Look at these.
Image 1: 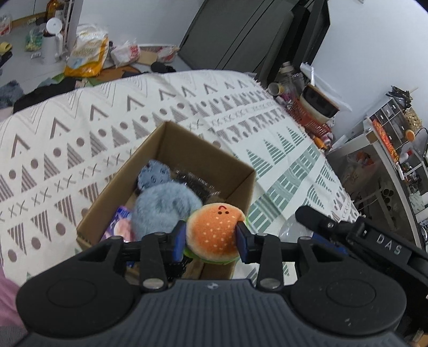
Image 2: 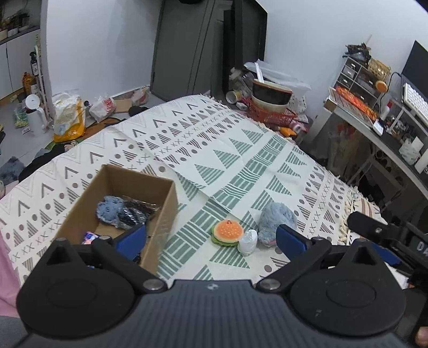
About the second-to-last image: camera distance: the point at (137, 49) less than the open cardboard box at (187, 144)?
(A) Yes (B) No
B
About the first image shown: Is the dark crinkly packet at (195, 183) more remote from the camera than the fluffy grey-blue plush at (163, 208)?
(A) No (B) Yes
B
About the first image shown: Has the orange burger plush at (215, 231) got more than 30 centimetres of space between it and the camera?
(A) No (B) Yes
A
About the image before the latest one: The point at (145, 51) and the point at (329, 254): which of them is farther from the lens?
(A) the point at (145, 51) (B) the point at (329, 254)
A
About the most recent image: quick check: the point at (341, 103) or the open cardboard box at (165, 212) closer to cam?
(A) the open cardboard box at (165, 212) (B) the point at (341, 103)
A
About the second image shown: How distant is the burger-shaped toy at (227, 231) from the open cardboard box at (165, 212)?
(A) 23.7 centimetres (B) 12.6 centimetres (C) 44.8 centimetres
B
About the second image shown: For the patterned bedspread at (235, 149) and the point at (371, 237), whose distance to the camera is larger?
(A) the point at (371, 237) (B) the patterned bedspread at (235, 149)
B
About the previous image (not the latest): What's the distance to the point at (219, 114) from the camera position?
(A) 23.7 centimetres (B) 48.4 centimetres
B
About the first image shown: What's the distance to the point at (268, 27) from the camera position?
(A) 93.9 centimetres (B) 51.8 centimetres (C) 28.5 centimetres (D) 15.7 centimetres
A
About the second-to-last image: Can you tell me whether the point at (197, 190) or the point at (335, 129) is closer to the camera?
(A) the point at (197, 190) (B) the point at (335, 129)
A
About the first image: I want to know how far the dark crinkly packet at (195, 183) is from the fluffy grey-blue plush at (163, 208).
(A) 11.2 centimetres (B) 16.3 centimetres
A
